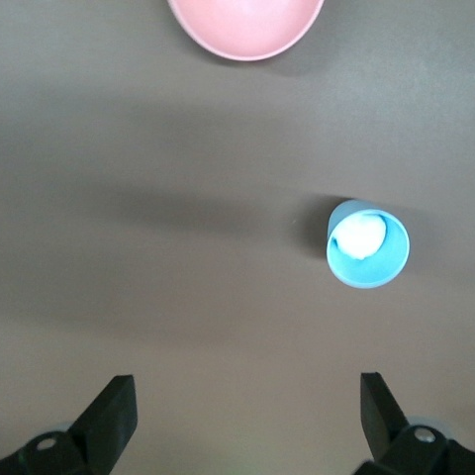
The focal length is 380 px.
Q1. Is the gripper currently to the right of the light-blue cup at (x=367, y=272), so that it must move left?
A1. No

Q2. Tell me how much farther the gripper must advance to line up with the light-blue cup at (x=367, y=272).
A2. 226 mm

